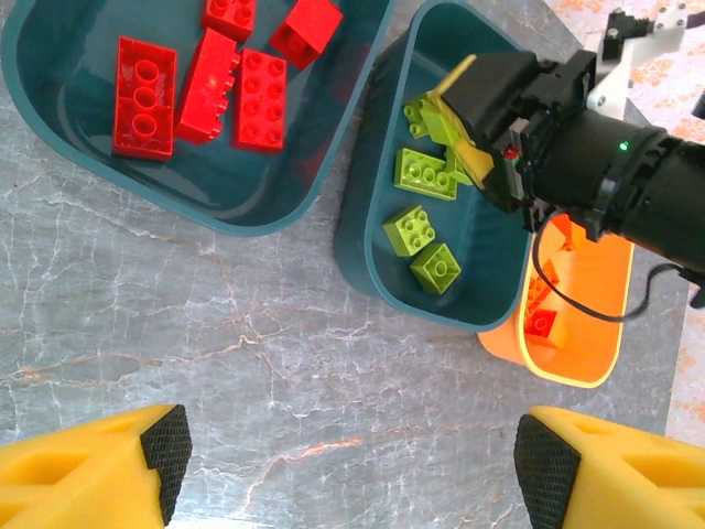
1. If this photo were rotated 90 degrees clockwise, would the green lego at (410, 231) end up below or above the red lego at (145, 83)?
below
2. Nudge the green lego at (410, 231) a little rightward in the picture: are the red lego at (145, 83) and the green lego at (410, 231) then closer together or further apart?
further apart
